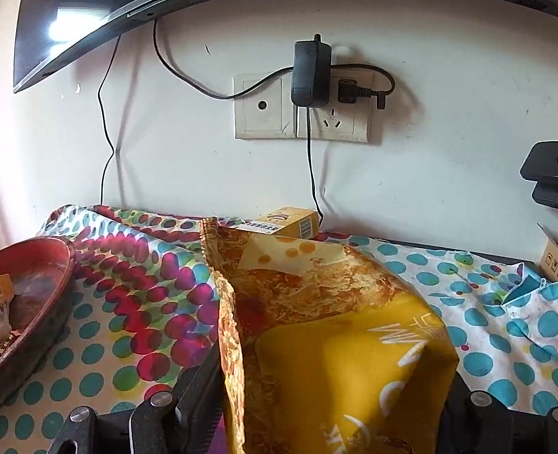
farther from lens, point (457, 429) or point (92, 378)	Point (92, 378)
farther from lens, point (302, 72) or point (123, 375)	Point (302, 72)
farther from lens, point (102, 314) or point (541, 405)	Point (102, 314)
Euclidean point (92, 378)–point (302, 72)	0.330 metres
